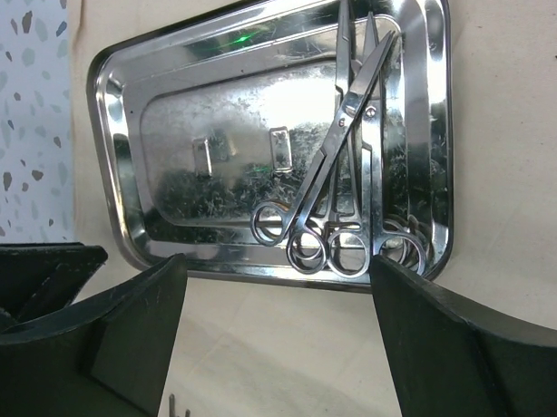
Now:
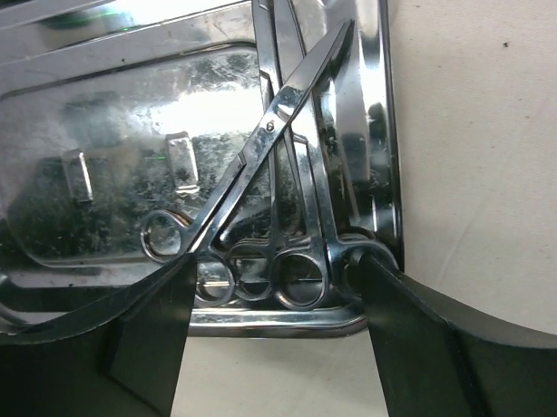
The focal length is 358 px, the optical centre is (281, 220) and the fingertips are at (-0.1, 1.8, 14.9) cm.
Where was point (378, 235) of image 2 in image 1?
[431, 215]
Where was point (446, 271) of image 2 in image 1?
[493, 248]
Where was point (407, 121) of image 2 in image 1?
[465, 120]
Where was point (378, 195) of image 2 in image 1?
[436, 180]
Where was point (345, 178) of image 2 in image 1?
[409, 165]
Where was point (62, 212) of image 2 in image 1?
[188, 184]
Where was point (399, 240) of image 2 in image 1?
[450, 220]
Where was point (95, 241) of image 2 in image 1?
[210, 207]
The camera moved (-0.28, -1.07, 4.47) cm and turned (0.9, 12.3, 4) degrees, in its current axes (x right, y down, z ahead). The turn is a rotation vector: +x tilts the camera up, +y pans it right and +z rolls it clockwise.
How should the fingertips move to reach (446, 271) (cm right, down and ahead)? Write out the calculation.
Same point in image 1: (493, 248)
Lens distortion: small
Without the rotation = (493, 248) rotated by (-0.9, -12.3, -4) degrees = (401, 240)
Shift in x = 401 − 446 = -45 px
Pixels from centre = 401 − 281 = 120 px
Depth = (focal length × move right − pixels from centre × move ahead) / shift = (358 × (-0.28) − 120 × 4.47) / (-45) = (-100.24 − 536.4) / (-45) = -636.64 / (-45) = 14.1 cm
Right of the camera = (x − centre x) × depth / focal length = (446 − 281) × 14.1 / 358 = 6.5 cm
Down from the camera = (y − centre y) × depth / focal length = (271 − 220) × 14.1 / 358 = 2.0 cm
Offset = (right, down, depth) − fingertips = (6.5, 2.0, 14.1) − (-0.1, 1.8, 14.9) = (6.6, 0.2, -0.8) cm
Is that point where the fingertips would close? no
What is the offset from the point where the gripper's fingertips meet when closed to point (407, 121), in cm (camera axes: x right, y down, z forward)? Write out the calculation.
Same point in image 1: (465, 120)
Lens distortion: small
Without the rotation = (465, 120) rotated by (-0.9, -12.3, -4) degrees = (369, 125)
Shift in x = 369 − 407 = -38 px
Pixels from centre = 369 − 281 = 88 px
Depth = (focal length × move right − pixels from centre × move ahead) / shift = (358 × (-0.28) − 88 × 4.47) / (-38) = (-100.24 − 393.36) / (-38) = -493.6 / (-38) = 13.0 cm
Right of the camera = (x − centre x) × depth / focal length = (407 − 281) × 13.0 / 358 = 4.6 cm
Down from the camera = (y − centre y) × depth / focal length = (121 − 220) × 13.0 / 358 = -3.6 cm
Offset = (right, down, depth) − fingertips = (4.6, -3.6, 13.0) − (-0.1, 1.8, 14.9) = (4.7, -5.4, -1.9) cm
Is that point where the fingertips would close? no
